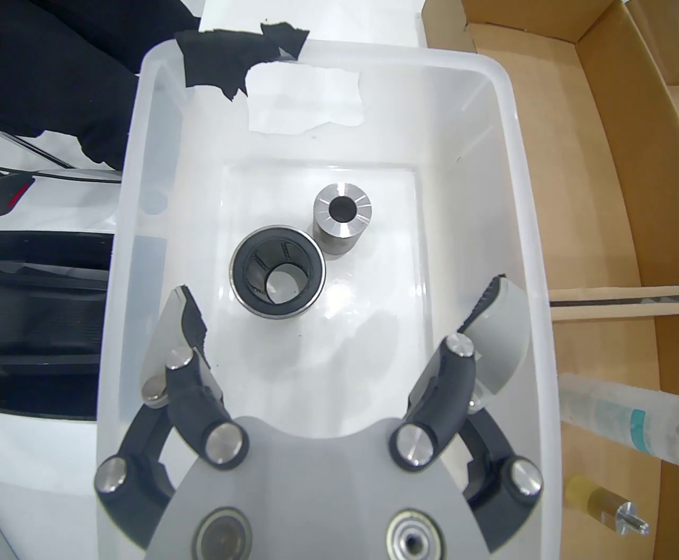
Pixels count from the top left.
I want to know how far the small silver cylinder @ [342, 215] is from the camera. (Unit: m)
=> Approx. 0.171 m.
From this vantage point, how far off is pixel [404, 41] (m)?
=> Approx. 0.256 m.
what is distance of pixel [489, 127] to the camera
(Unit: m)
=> Approx. 0.139 m.
